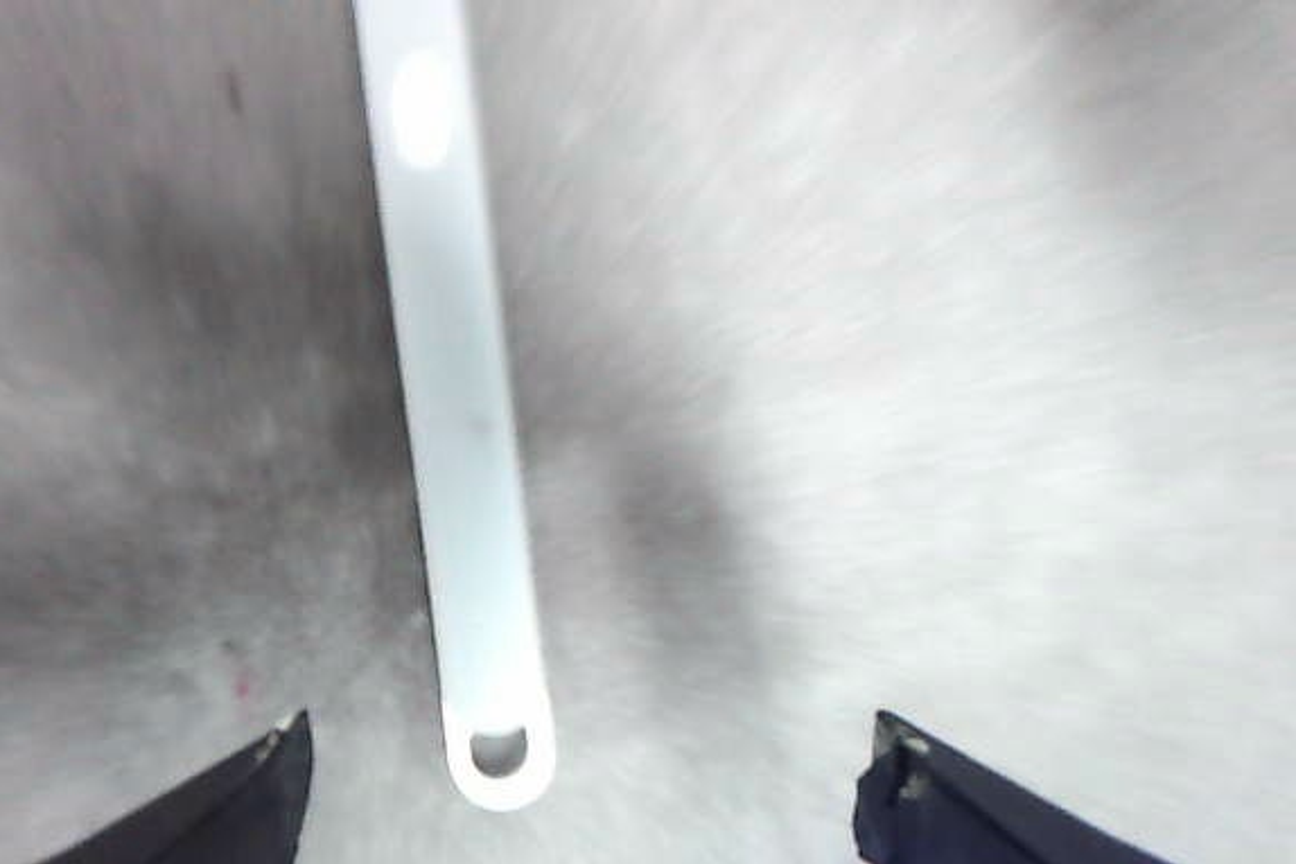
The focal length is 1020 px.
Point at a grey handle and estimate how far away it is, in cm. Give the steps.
Pixel: (463, 407)
Endpoints: (404, 409), (512, 396)
Span in the image = √((512 − 404)² + (409 − 396)²) = 109 px
Physical span ≈ 2.0 cm
Distance = focal length × physical span ÷ span in the image = 1020 × 2.0 ÷ 109 = 18.7 cm
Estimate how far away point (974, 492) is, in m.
0.231
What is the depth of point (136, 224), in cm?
18.5
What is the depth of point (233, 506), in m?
0.184
